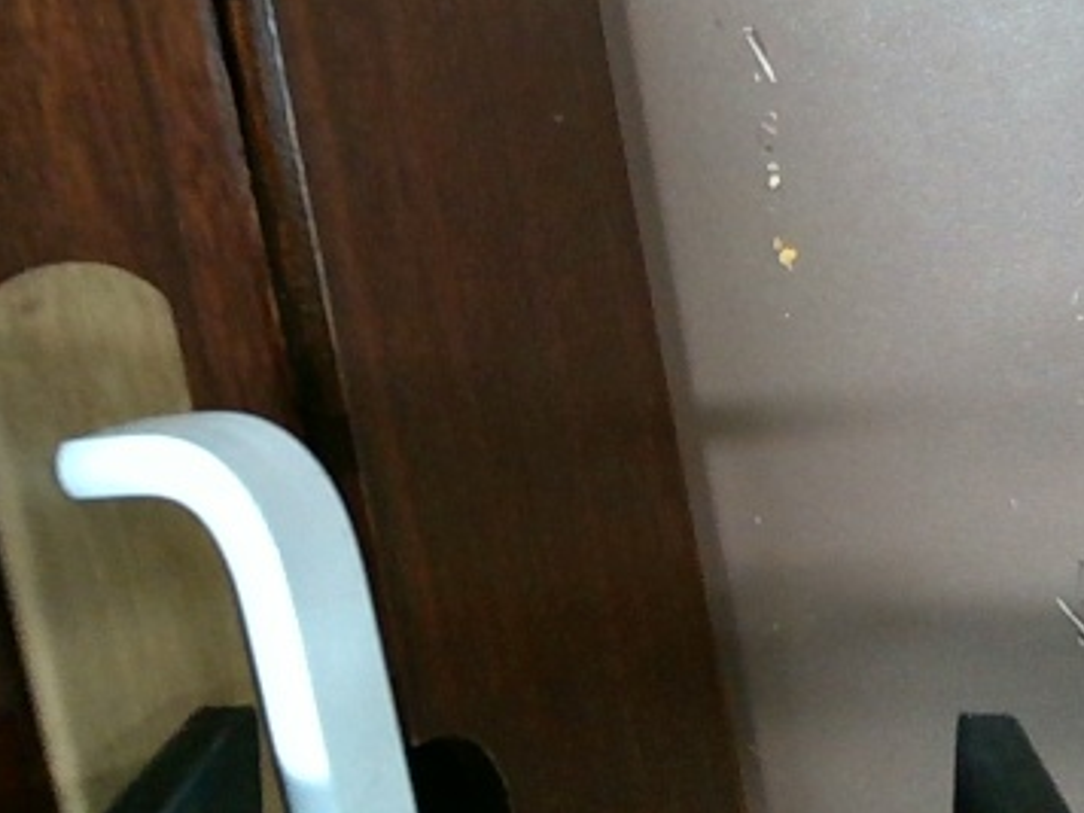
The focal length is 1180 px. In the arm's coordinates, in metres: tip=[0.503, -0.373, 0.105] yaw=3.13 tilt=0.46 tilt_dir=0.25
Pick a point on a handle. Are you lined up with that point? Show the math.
Handle: at (312, 616)
Spot straight below the gripper: (861, 473)
Error right in the picture ≈ -0.014 m
Error up in the picture ≈ 0.034 m, ignoring height (the point only appears below the landing spot because of the viewpoint)
Picture right, in the arm's axes = (cos(yaw), sin(yaw)) = (cos(3.13), sin(3.13)) = (-1.000, 0.012)
Picture up, in the arm's axes = (-sin(yaw), cos(yaw)) = (-0.012, -1.000)
Move = error right × picture right + error up × picture up = -0.014 × (-1.000, 0.012) + 0.034 × (-0.012, -1.000) = (0.014, -0.034) m
Goal = tip + move = (0.503, -0.373) + (0.014, -0.034) = (0.517, -0.407) m
Length of the move = √(0.014² + (-0.034)²) = 0.037 m
Lined up (within 0.02 m)? 0.037 ≥ 0.02, so no
